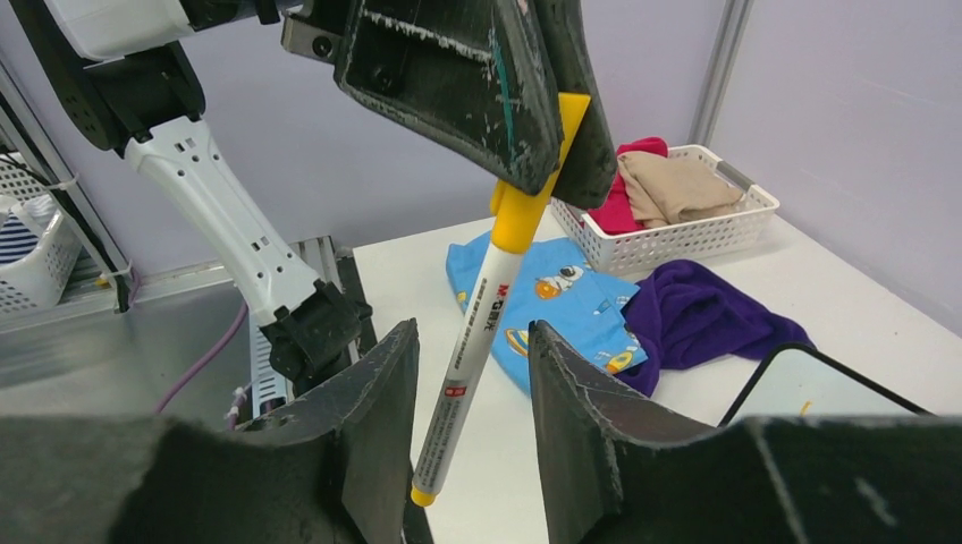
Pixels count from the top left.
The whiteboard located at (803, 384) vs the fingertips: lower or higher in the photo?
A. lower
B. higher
A.
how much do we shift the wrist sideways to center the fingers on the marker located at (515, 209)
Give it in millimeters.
Right: 11 millimeters
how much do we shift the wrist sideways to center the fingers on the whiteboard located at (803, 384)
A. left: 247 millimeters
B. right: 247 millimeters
B.
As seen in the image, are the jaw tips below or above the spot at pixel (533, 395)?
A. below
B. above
B.
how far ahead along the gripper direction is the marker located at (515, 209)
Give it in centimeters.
0.7 centimeters
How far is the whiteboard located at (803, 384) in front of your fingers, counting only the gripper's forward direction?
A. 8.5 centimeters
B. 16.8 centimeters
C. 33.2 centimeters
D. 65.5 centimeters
A.
